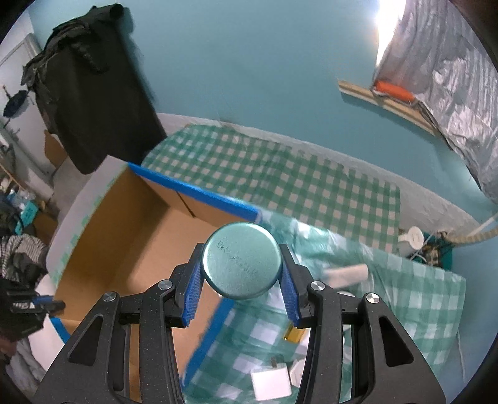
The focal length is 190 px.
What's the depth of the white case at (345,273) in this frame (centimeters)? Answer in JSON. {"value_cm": 21.7}
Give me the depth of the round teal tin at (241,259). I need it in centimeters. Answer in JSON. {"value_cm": 10.4}
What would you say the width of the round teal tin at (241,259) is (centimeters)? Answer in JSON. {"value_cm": 4.5}
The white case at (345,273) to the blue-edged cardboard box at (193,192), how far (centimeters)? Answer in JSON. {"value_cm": 22.5}
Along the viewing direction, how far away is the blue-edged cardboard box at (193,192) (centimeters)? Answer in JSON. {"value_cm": 22.7}
